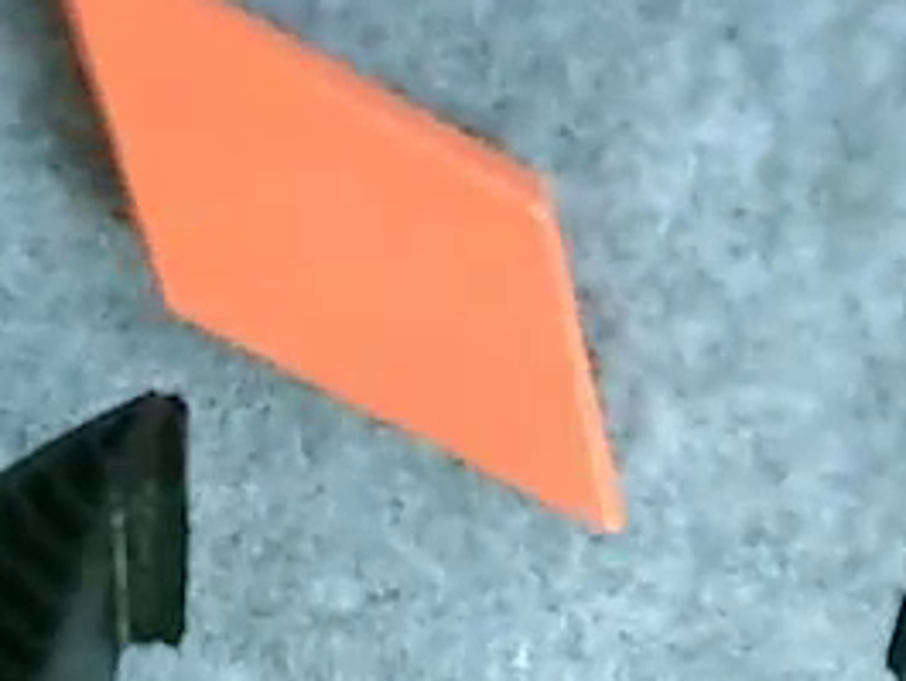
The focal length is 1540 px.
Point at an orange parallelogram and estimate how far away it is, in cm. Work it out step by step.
Position in the image: (326, 227)
Endpoints: (262, 358), (403, 103)
Size in pixels = sqrt((403 - 262)^2 + (358 - 103)^2) = 291 px
Physical size ≈ 2.5 cm
Depth = focal length * physical size / size in pixels = 1540 * 2.5 / 291 = 13.2 cm
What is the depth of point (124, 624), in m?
0.11
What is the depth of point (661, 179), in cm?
13.5
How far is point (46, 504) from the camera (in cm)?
10.6
